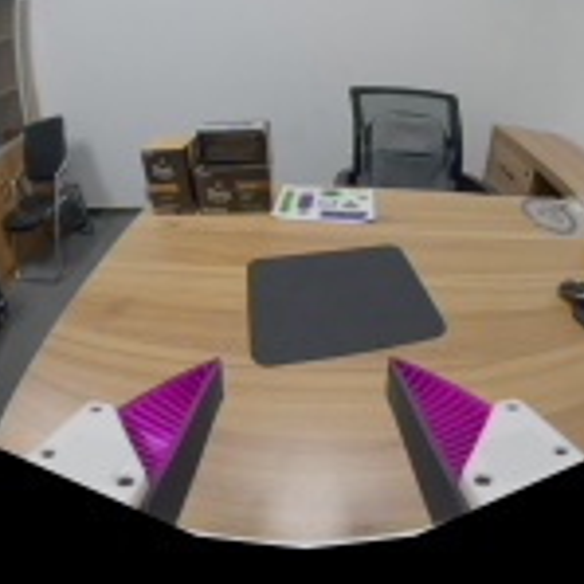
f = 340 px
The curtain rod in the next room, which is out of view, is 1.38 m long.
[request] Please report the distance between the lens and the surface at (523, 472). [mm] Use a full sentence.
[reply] By my estimate, the surface at (523, 472) is 65 mm from the camera.
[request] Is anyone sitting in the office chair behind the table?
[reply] No, it's empty.
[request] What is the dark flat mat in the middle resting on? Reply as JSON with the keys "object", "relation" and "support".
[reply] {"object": "dark flat mat", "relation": "on", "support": "wooden table"}
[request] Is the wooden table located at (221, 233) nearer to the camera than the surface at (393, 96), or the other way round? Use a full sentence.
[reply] The nearer to the camera, of the surface at (393, 96) and the wooden table located at (221, 233), is the wooden table located at (221, 233).
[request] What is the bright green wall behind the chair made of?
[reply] The wall behind the chair isn't bright green; it's a plain pale white or grey, and its material can't be told from the photo.
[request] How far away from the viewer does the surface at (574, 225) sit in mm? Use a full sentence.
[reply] The depth at the surface at (574, 225) is 590 mm.
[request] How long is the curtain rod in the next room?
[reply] The curtain rod in the next room is 1.38 m long.
